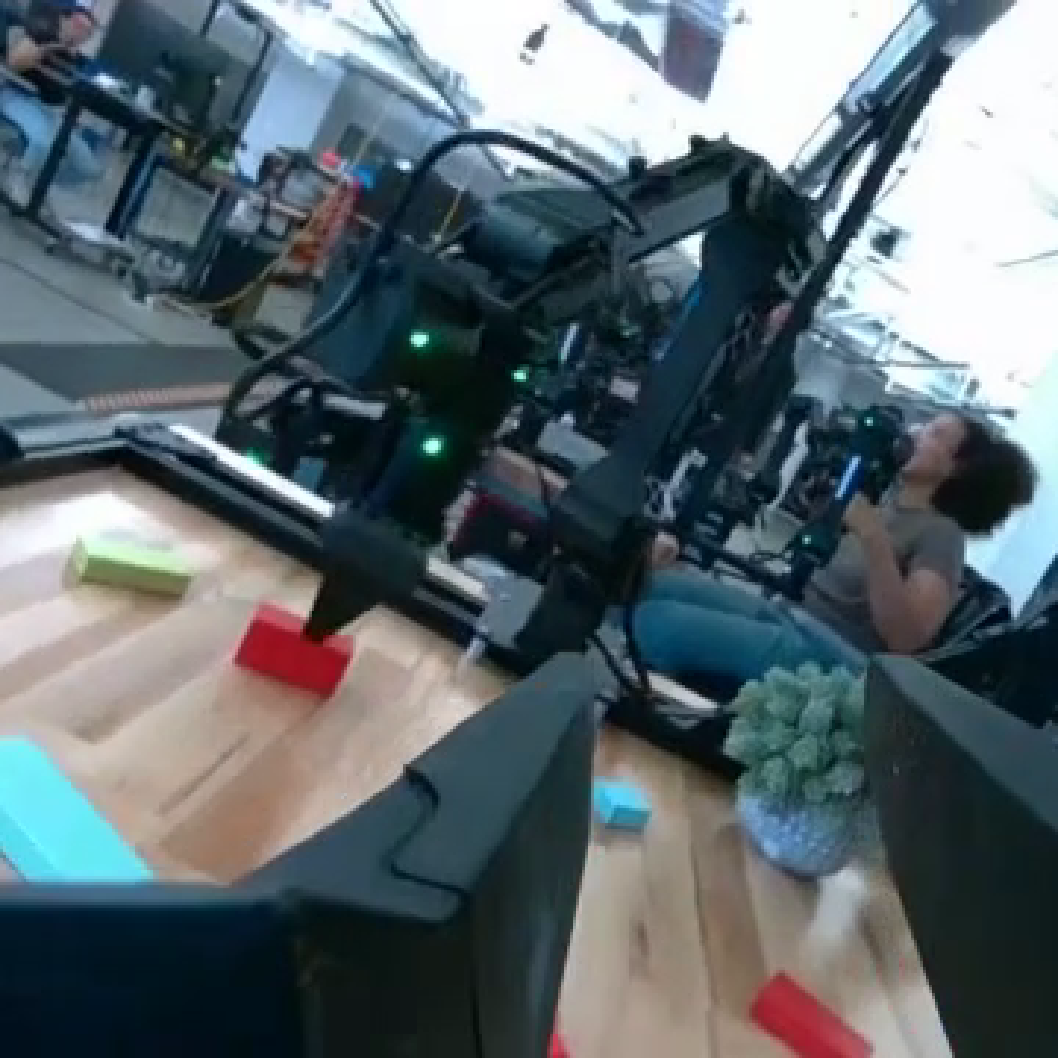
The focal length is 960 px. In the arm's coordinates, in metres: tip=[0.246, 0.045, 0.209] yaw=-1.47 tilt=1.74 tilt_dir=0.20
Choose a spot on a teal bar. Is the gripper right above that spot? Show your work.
Teal bar: at (54, 839)
Spot straight below the gripper: below the image
Gap right in the image ≈ -0.143 m
Gap up in the image ≈ 0.208 m
Image right, in the arm's axes = (cos(yaw), sin(yaw)) = (cos(-1.47), sin(-1.47)) = (0.101, -0.995)
Image up, in the arm's axes = (-sin(yaw), cos(yaw)) = (0.995, 0.101)
Move = gap right × image right + gap up × image up = -0.143 × (0.101, -0.995) + 0.208 × (0.995, 0.101) = (0.193, 0.163) m
Target = tip + move = (0.246, 0.045) + (0.193, 0.163) = (0.439, 0.208) m
Distance to move = √(0.193² + 0.163²) = 0.253 m
Lined up (within 0.02 m)? 0.253 ≥ 0.02, so no
